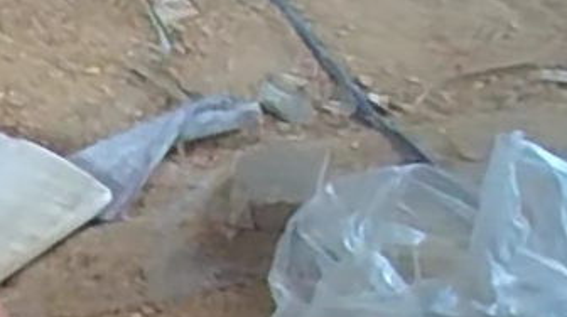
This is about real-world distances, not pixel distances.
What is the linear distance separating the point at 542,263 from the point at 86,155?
36.2cm

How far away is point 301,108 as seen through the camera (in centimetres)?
83.8

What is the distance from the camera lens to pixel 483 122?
82.1 cm

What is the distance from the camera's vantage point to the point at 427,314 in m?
0.563

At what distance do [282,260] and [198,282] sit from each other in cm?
5.7

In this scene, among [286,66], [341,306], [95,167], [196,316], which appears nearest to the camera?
[341,306]

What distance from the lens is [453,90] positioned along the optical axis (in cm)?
86.3

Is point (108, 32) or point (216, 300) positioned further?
point (108, 32)

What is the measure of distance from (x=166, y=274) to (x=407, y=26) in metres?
0.425

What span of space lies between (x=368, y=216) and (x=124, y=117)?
26.1cm

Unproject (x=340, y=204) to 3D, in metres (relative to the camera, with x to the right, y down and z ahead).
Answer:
(0.036, 0.030, 0.648)

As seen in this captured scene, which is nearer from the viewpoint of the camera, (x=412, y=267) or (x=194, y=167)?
(x=412, y=267)

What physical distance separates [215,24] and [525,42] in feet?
0.959

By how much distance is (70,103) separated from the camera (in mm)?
860

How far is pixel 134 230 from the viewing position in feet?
2.277

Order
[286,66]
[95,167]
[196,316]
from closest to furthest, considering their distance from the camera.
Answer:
[196,316] → [95,167] → [286,66]

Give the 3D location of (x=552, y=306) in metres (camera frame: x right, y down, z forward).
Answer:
(0.152, 0.083, 0.561)

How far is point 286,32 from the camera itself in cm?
95.1

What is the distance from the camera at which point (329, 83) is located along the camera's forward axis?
0.881m

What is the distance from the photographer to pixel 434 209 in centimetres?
66.7

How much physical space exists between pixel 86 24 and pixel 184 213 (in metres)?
0.308

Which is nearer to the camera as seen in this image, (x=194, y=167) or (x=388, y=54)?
(x=194, y=167)

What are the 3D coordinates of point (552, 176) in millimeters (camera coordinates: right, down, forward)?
(165, 11, 613)
